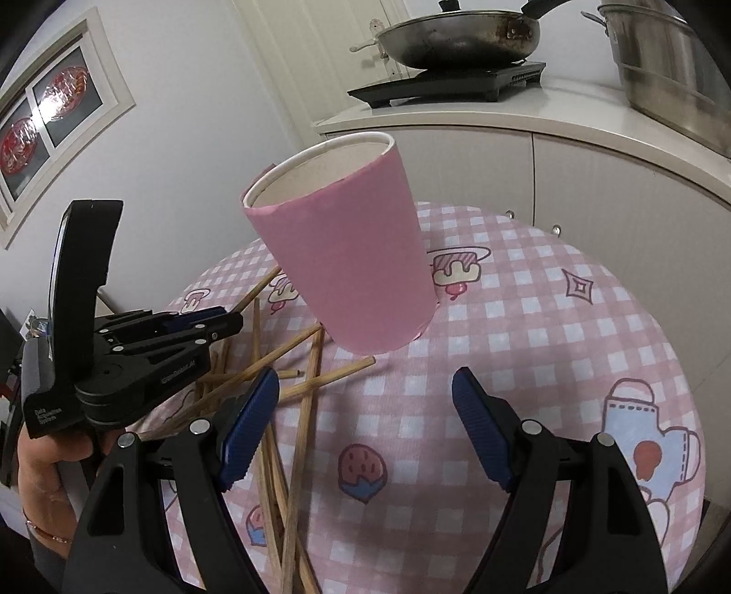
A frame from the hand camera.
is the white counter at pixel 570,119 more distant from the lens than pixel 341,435 yep
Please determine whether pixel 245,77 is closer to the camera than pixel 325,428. nope
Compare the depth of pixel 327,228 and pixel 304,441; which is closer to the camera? pixel 327,228
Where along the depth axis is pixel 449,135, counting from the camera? around 302 mm
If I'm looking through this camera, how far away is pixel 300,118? around 1244 mm
